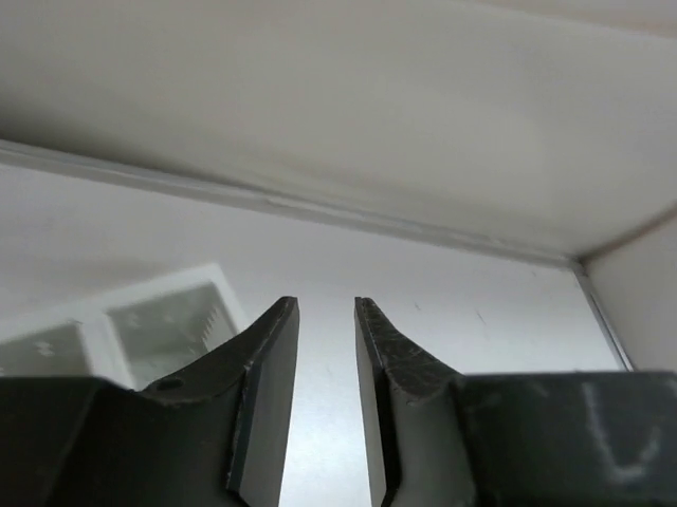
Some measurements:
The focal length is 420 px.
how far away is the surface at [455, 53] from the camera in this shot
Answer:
Depth: 40.7 cm.
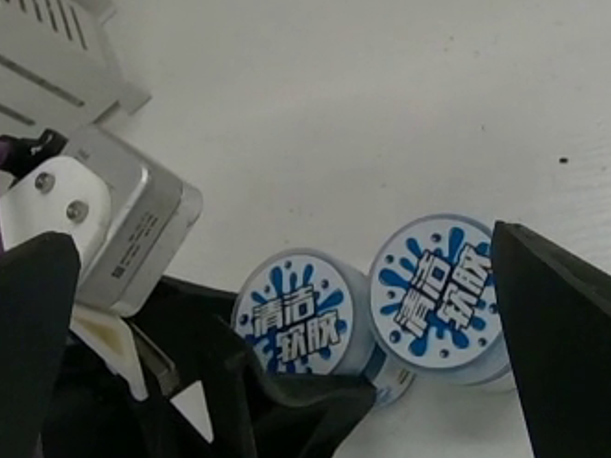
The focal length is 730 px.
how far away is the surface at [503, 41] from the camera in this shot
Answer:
Depth: 38.0 cm.
